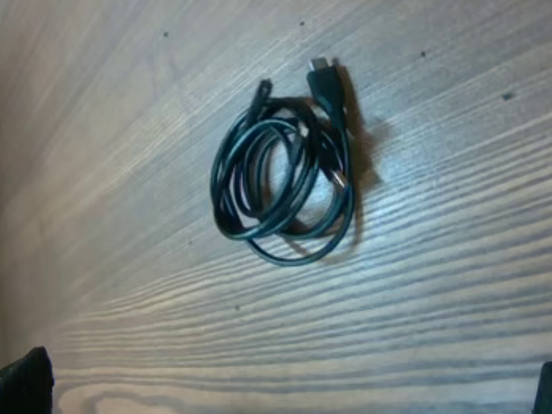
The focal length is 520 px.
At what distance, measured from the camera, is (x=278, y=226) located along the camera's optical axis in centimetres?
36.4

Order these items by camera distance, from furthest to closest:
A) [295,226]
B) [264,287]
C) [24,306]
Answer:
[24,306], [264,287], [295,226]

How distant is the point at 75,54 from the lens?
25.81 inches

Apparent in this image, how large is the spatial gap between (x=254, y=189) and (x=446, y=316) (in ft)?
0.584

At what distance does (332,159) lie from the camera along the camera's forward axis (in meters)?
0.340

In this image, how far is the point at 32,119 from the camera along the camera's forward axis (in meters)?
0.774

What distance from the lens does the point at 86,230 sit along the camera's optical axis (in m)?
0.656

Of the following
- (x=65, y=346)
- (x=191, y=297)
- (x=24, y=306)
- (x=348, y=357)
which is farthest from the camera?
(x=24, y=306)

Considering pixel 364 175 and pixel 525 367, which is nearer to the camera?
pixel 525 367

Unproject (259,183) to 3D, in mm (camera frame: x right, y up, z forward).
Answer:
(-13, 19, 409)

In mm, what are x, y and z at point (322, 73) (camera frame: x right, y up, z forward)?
(32, 89, 340)

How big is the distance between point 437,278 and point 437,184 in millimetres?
56

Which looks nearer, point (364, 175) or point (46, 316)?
point (364, 175)

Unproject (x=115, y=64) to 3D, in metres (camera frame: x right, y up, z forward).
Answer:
(-0.179, 0.160, 0.580)

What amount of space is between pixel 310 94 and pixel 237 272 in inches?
6.50

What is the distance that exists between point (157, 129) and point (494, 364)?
1.236 feet

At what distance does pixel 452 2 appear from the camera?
285 millimetres

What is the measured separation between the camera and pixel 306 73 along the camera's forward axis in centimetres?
36.9

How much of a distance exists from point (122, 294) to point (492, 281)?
434mm

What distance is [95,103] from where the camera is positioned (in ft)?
2.029

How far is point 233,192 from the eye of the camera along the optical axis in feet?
1.386

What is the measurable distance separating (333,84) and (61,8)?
1.643 feet

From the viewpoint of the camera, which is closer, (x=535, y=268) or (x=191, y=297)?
(x=535, y=268)
